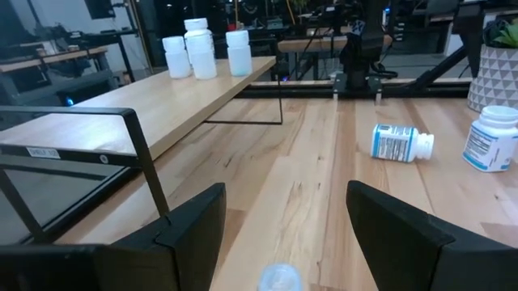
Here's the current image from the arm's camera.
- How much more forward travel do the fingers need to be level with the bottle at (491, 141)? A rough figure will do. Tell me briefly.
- About 235 millimetres, forward only.
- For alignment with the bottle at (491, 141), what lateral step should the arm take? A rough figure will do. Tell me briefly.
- From here, 298 millimetres to the right.
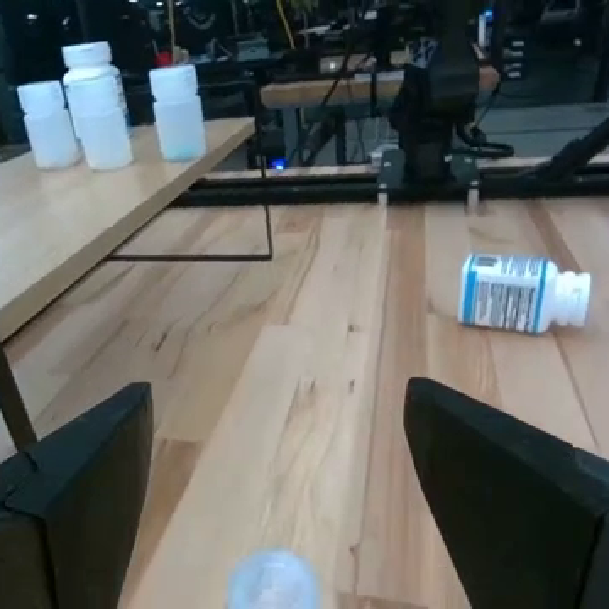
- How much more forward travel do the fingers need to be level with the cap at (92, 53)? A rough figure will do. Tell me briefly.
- About 329 millimetres, forward only.
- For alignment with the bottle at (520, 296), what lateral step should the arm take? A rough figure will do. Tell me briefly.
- From here, 200 millimetres to the right.
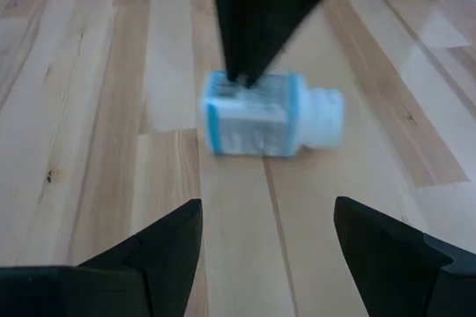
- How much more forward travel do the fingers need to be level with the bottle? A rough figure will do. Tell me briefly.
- About 73 millimetres, forward only.
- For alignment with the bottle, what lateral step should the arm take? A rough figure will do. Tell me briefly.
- From here, 10 millimetres to the right.
